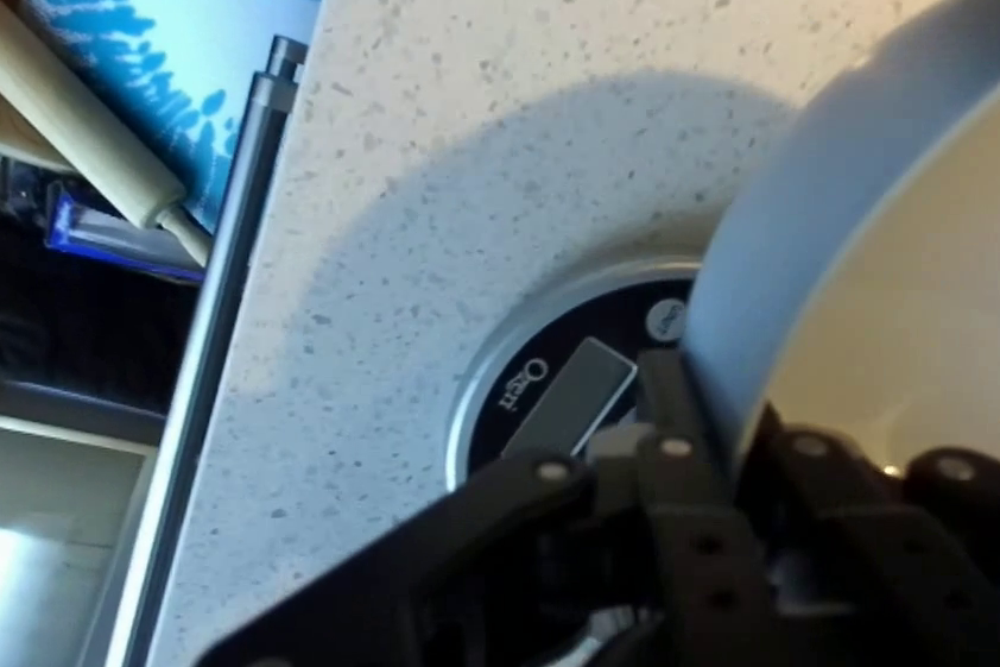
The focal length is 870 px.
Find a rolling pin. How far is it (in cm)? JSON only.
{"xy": [49, 105], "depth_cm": 79.6}
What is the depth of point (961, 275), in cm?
19.0
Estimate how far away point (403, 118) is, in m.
0.269
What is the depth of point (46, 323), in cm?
85.6
